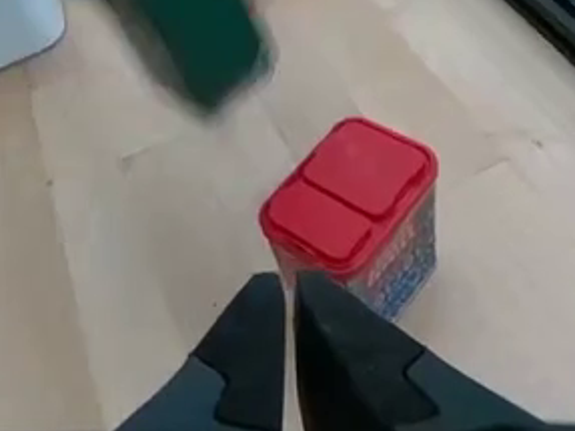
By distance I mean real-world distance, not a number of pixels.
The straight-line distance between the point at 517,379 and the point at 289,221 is 0.121m.
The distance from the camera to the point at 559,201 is 0.324m.
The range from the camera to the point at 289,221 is 0.249m.
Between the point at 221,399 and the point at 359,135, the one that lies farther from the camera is the point at 359,135.
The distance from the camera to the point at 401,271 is 0.279m.
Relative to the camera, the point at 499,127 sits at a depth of 0.353m.
